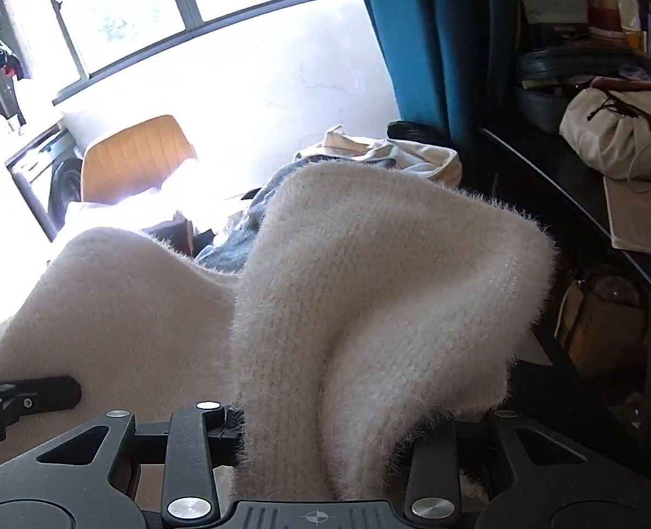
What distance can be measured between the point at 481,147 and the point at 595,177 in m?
0.301

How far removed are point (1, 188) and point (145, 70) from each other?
1029 millimetres

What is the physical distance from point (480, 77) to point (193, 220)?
2.437ft

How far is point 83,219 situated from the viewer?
1096 millimetres

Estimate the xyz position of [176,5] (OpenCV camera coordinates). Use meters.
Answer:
(-0.816, -1.472, 1.879)

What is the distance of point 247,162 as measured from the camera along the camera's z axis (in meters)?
2.355

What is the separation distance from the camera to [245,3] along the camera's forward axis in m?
1.935

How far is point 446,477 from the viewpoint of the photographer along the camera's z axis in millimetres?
63

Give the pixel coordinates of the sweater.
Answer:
(376, 290)

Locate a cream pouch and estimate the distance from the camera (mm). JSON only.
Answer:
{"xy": [631, 135], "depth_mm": 433}

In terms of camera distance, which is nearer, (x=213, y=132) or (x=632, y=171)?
(x=632, y=171)

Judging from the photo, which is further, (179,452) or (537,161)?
(537,161)

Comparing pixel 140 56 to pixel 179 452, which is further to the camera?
pixel 140 56

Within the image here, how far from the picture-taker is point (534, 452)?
0.243 feet

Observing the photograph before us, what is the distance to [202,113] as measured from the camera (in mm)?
2182

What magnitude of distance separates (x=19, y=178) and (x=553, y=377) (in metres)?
2.240

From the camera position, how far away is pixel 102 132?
2.177m

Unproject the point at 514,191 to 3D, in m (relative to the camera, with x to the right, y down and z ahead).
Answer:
(0.397, -0.156, 0.794)

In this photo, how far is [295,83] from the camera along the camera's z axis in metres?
2.121
